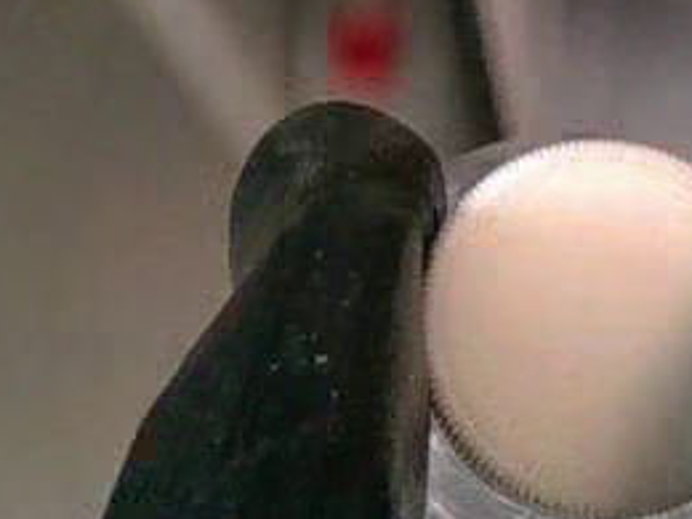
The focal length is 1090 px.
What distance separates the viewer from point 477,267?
0.274ft

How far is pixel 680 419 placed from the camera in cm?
7.7

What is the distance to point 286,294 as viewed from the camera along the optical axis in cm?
7.2

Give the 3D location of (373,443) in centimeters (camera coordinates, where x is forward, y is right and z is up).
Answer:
(6.3, 0.2, -1.0)

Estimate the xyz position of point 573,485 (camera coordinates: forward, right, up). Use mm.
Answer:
(79, 16, -16)

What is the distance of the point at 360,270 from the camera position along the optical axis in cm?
7.4

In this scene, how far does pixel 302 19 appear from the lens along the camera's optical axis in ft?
1.951

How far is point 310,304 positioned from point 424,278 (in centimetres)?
1.5

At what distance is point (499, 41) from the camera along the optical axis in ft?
1.575

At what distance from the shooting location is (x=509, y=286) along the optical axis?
0.271 ft

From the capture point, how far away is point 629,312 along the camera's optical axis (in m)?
0.079

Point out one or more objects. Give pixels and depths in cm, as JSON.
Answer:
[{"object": "white cap", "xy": [608, 328], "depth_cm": 7.9}]

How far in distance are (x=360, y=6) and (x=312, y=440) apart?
0.535m
